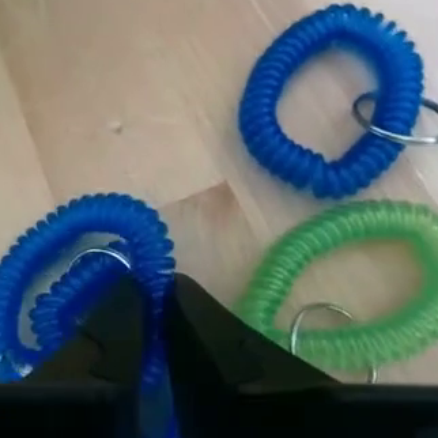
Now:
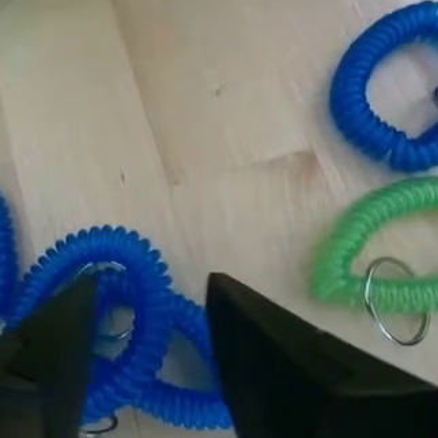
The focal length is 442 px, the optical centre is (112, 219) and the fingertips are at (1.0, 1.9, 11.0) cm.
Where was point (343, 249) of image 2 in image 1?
[264, 300]
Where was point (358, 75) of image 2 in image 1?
[265, 95]
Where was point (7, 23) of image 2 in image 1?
out of view
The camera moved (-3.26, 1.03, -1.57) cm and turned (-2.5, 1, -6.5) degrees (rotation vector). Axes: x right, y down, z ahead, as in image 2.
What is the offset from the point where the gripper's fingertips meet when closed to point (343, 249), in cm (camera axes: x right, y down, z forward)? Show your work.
Same point in image 1: (264, 300)
Lens distortion: small
With the camera's turn undone = (264, 300) rotated by (2.5, -1, 6.5) degrees = (245, 296)
Disparity in x = 245 - 343 = -98 px
Pixels from centre = 245 - 112 = 133 px
Depth = (focal length · move right - pixels from centre · move ahead) / disparity = (442 · (-3.26) - 133 · (-1.57)) / (-98) = (-1440.92 - (-208.81)) / (-98) = -1232.11 / (-98) = 12.6 cm
Right of the camera = (x - centre x) · depth / focal length = (343 - 112) · 12.6 / 442 = 6.6 cm
Down from the camera = (y - centre y) · depth / focal length = (249 - 219) · 12.6 / 442 = 0.9 cm
Offset = (right, down, depth) - fingertips = (6.6, 0.9, 12.6) - (1.0, 1.9, 11.0) = (5.6, -1.0, 1.6) cm
Would the fingertips close on that exact spot? no
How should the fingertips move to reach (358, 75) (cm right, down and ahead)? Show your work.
Same point in image 1: (265, 95)
Lens distortion: small
With the camera's turn undone = (265, 95) rotated by (2.5, -1, 6.5) degrees = (272, 93)
Disparity in x = 272 - 358 = -86 px
Pixels from centre = 272 - 112 = 160 px
Depth = (focal length · move right - pixels from centre · move ahead) / disparity = (442 · (-3.26) - 160 · (-1.57)) / (-86) = (-1440.92 - (-251.2)) / (-86) = -1189.72 / (-86) = 13.8 cm
Right of the camera = (x - centre x) · depth / focal length = (358 - 112) · 13.8 / 442 = 7.7 cm
Down from the camera = (y - centre y) · depth / focal length = (75 - 219) · 13.8 / 442 = -4.5 cm
Offset = (right, down, depth) - fingertips = (7.7, -4.5, 13.8) - (1.0, 1.9, 11.0) = (6.7, -6.4, 2.8) cm
Would the fingertips close on that exact spot? no
